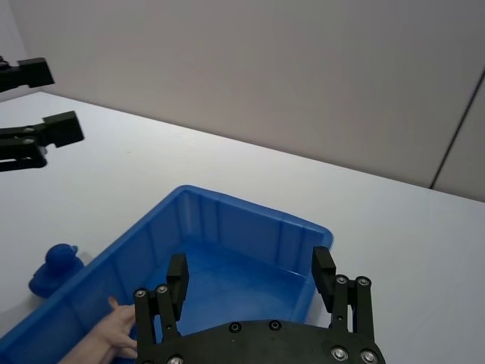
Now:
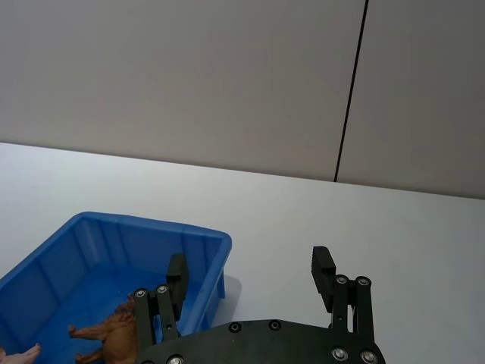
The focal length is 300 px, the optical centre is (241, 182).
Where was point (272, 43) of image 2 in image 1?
[391, 32]
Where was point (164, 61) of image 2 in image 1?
[268, 42]
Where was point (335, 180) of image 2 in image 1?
[432, 186]
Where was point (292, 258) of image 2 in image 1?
[382, 265]
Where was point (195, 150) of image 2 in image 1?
[283, 137]
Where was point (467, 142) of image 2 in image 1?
out of view
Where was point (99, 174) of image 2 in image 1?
[188, 149]
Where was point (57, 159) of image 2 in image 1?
[150, 129]
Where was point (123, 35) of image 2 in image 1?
[231, 13]
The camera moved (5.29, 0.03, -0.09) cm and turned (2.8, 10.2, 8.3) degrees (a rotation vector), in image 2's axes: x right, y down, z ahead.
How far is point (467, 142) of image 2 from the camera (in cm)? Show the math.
In image 1: out of view, so can't triangulate
Estimated depth: about 43.7 cm
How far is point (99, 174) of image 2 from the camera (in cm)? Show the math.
In image 1: (188, 149)
Lens distortion: small
With the camera's turn undone = (188, 149) rotated by (-2.8, -10.2, -8.3) degrees = (128, 175)
Shift in x = 128 - 99 = 29 px
Pixels from centre = 128 - 241 = -113 px
Depth = (focal length * move right - pixels from centre * move ahead) / shift = (300 * 5.29 - (-113) * (-0.09)) / 29 = (1587 - 10.17) / 29 = 1576.83 / 29 = 54.4 cm
